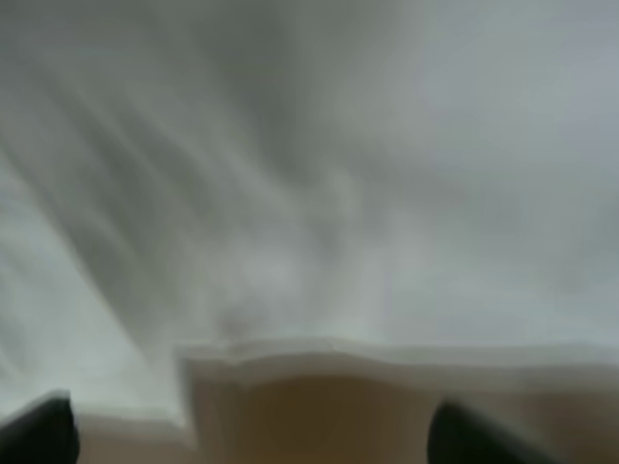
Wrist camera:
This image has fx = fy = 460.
The approach-axis offset between the TCP and the white fabric at pixel <392, 176> is 0.06 metres.
In this camera frame, the fingers aim at the white fabric at pixel <392, 176> once they move up.
To grasp the white fabric at pixel <392, 176>, the jaws have to slide right.
